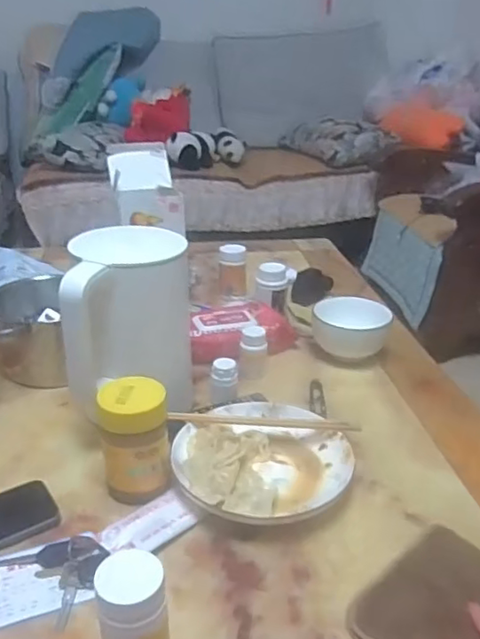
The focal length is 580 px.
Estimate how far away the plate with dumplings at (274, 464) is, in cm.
68.0
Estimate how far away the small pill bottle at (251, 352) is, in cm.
85.3
